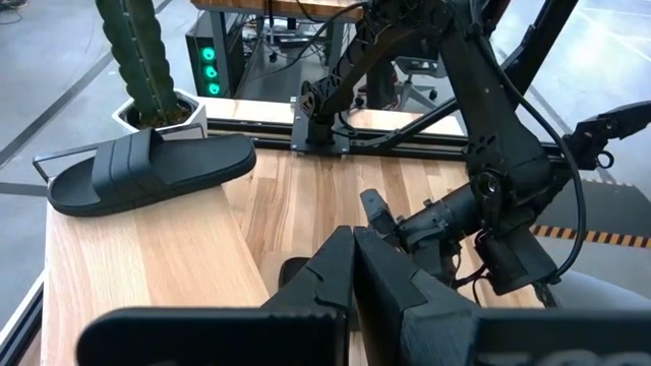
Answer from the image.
Q: Which object lies further away from the lens, the point at (43, 108) or the point at (234, 260)?
Options: the point at (234, 260) | the point at (43, 108)
A: the point at (43, 108)
Q: i need the depth for the point at (155, 154)
Options: 409 mm | 801 mm
A: 409 mm
Q: Please estimate how far the point at (155, 154) lies from the point at (27, 129).
Options: 2396 mm | 794 mm | 1379 mm | 457 mm
A: 2396 mm
Q: Is the point at (27, 129) nearer to the point the photo was taken from than the point at (386, 269)?
Options: Yes | No
A: No
Q: Looking at this photo, is the point at (134, 71) or the point at (608, 215) farther from where the picture was taken?
Options: the point at (608, 215) | the point at (134, 71)
A: the point at (608, 215)
